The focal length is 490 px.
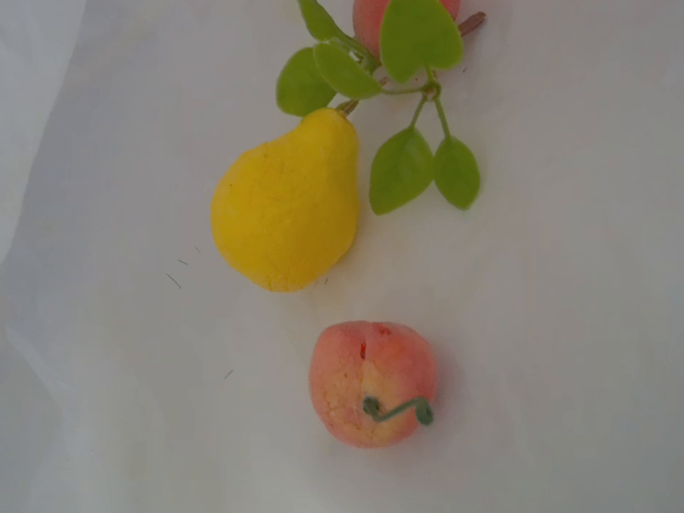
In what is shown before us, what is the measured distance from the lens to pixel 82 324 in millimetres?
303

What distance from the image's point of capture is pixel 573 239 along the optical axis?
0.503 ft

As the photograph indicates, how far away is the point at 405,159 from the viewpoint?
187 mm

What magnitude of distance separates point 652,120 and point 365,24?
10.4cm

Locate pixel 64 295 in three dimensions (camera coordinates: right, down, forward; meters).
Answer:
(-0.202, 0.027, 0.331)

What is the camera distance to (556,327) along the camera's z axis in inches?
5.83

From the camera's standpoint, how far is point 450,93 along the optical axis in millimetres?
193

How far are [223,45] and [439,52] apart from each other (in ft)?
0.517

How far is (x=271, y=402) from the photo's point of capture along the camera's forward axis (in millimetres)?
193

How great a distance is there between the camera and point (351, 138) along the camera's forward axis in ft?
0.642

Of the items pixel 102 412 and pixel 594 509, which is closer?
pixel 594 509

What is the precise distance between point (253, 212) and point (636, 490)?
0.140 meters

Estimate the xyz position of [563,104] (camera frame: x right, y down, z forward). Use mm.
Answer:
(70, -45, 168)

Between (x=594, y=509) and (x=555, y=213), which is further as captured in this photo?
(x=555, y=213)

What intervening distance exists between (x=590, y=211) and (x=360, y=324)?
0.250 ft

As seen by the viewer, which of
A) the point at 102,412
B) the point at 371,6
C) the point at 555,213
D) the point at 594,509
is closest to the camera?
the point at 594,509

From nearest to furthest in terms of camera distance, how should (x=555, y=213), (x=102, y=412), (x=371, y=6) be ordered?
(x=555, y=213), (x=371, y=6), (x=102, y=412)

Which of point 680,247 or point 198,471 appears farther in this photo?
point 198,471

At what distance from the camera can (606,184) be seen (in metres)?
0.153

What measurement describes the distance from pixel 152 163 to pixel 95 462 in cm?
17.3

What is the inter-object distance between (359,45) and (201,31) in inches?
5.97

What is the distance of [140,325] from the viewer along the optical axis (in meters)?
0.262

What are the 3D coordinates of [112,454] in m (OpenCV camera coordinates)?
(-0.125, 0.101, 0.244)
